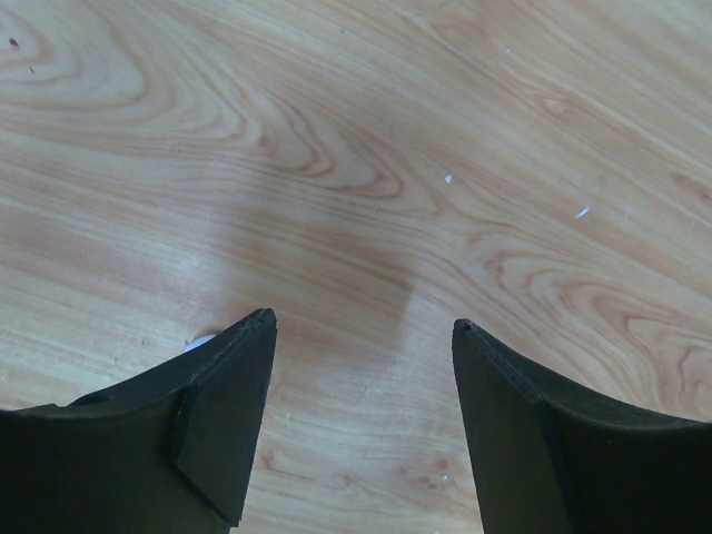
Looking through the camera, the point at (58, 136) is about 15 centimeters away.
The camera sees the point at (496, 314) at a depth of 19 centimeters.
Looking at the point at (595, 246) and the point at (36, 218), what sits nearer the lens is the point at (36, 218).
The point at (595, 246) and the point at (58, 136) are 22 centimeters apart.
